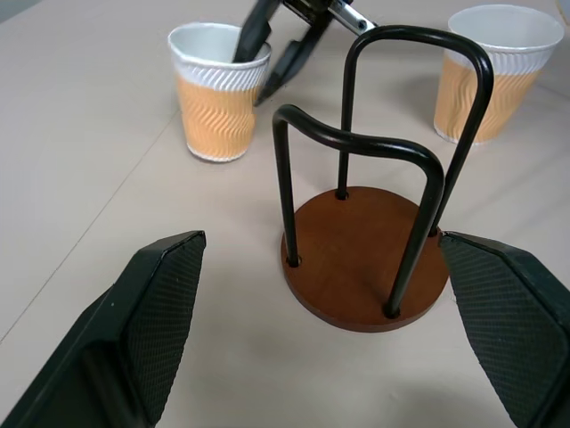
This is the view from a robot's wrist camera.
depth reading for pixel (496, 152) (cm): 28.6
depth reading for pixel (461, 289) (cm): 9.3
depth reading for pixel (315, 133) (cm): 11.8
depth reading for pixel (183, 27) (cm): 26.3
